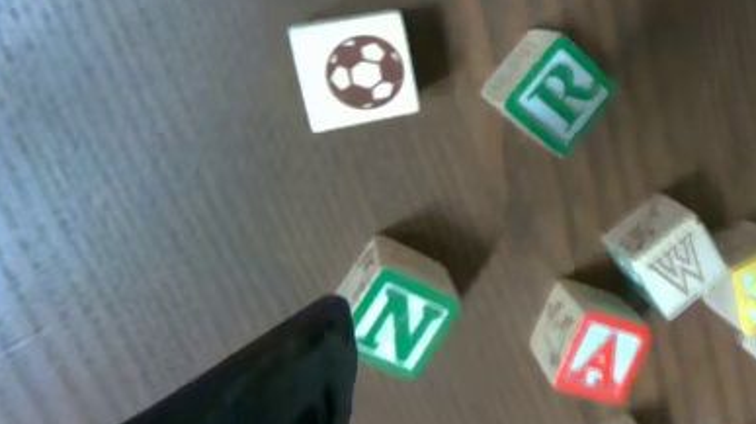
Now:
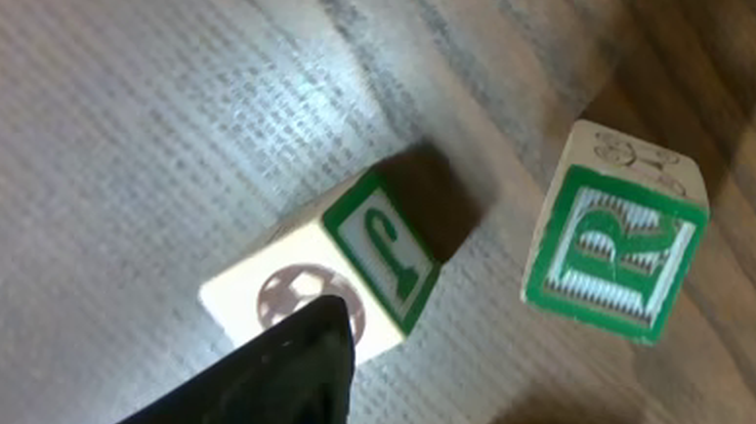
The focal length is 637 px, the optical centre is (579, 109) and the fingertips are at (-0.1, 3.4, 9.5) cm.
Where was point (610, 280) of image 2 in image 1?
[553, 107]
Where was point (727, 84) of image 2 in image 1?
[619, 43]
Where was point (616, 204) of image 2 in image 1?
[573, 66]
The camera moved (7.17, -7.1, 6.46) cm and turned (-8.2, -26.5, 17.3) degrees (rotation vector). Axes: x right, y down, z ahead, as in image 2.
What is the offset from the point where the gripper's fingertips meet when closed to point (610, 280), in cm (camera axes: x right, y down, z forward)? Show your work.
Match in image 1: (553, 107)
Lens distortion: small
With the camera's turn undone = (553, 107) rotated by (8.2, 26.5, -17.3) degrees = (847, -29)
Shift in y = -29 − 280 = -309 px
Pixels from centre = -29 − 109 = -138 px
Depth = (focal length × move down − pixels from centre × move ahead) / shift = (637 × (-7.1) − (-138) × 6.46) / (-309) = (-4522.7 − (-891.48)) / (-309) = -3631.22 / (-309) = 11.8 cm
Right of the camera = (x − centre x) × depth / focal length = (610 − 579) × 11.8 / 637 = 0.6 cm
Down from the camera = (y − centre y) × depth / focal length = (280 − 109) × 11.8 / 637 = 3.2 cm
Offset = (right, down, depth) − fingertips = (0.6, 3.2, 11.8) − (-0.1, 3.4, 9.5) = (0.7, -0.2, 2.3) cm
Between the fingers? no
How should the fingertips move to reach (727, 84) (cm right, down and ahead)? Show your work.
Match in image 1: (619, 43)
Lens distortion: small
With the camera's turn undone = (619, 43) rotated by (8.2, 26.5, -17.3) degrees = (907, -129)
Shift in y = -129 − 84 = -213 px
Pixels from centre = -129 − 109 = -238 px
Depth = (focal length × move down − pixels from centre × move ahead) / shift = (637 × (-7.1) − (-238) × 6.46) / (-213) = (-4522.7 − (-1537.48)) / (-213) = -2985.22 / (-213) = 14.0 cm
Right of the camera = (x − centre x) × depth / focal length = (727 − 579) × 14.0 / 637 = 3.3 cm
Down from the camera = (y − centre y) × depth / focal length = (84 − 109) × 14.0 / 637 = -0.5 cm
Offset = (right, down, depth) − fingertips = (3.3, -0.5, 14.0) − (-0.1, 3.4, 9.5) = (3.4, -3.9, 4.5) cm
Between the fingers? no
